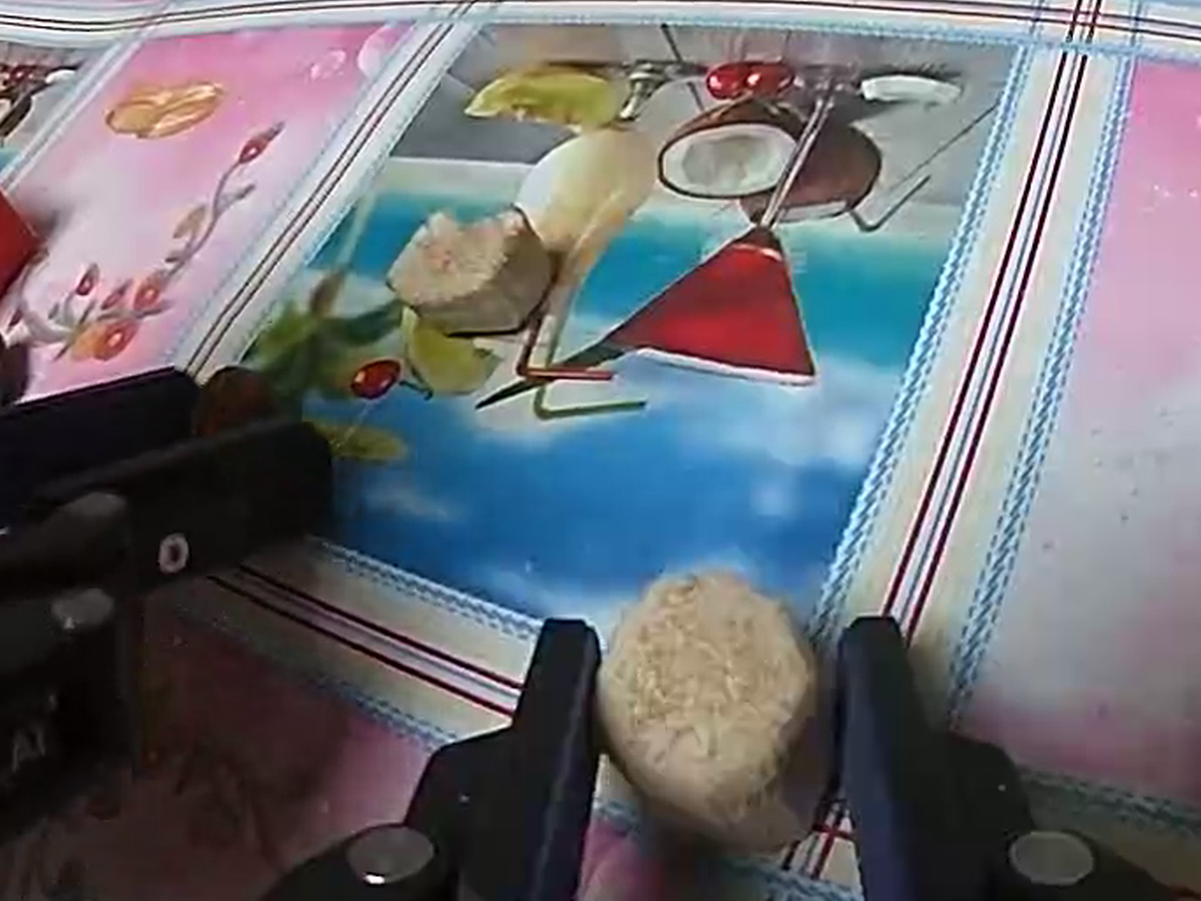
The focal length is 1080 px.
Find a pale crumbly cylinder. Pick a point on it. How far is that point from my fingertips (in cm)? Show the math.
Where the fingertips would meet: pixel (719, 682), depth ≈ 12.9 cm
Pale crumbly cylinder: pixel (473, 278), depth ≈ 16.8 cm
Forward = object depth − fingertip depth = 16.8 − 12.9 = 3.9 cm
Right of the fingertips ≈ -3.9 cm
Down from the fingertips ≈ -5.3 cm
Straight-line distance = √(forward² + right² + down²) = √(3.9² + (-3.9)² + (-5.3)²) = 7.6 cm
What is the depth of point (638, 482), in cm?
15.3
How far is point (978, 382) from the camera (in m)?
0.149
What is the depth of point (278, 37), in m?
0.268
